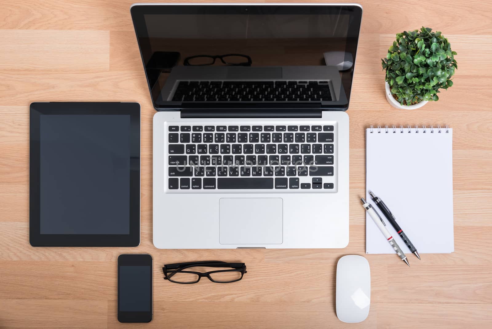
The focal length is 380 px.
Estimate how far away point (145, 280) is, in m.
0.631
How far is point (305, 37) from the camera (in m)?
0.527
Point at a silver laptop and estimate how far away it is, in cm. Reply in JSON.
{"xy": [249, 122], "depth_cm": 62.9}
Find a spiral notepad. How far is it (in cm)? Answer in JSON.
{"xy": [412, 185], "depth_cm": 63.0}
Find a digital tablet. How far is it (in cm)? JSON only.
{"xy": [84, 174], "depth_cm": 62.9}
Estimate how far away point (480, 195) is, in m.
0.642
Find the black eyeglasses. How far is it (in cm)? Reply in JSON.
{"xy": [196, 275], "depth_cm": 63.9}
